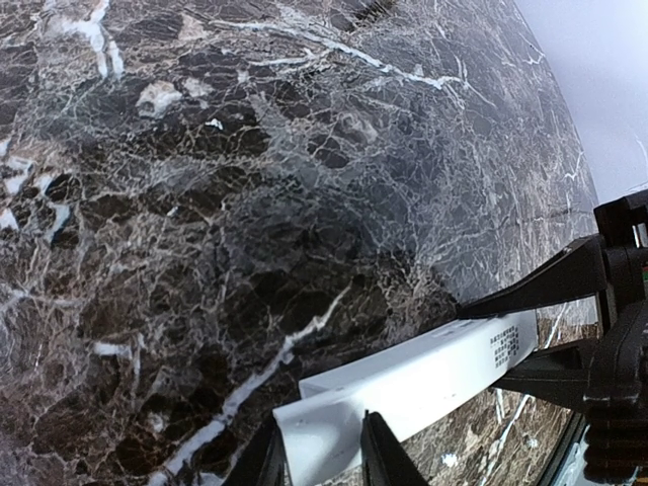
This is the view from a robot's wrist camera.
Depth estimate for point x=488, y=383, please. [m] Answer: About 0.130 m.
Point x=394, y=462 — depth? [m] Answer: About 0.065 m.
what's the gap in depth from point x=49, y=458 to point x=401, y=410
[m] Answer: About 0.037 m.
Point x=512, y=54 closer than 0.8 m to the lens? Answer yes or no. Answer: Yes.
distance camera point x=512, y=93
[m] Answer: About 0.280 m.
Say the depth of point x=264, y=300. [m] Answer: About 0.114 m.
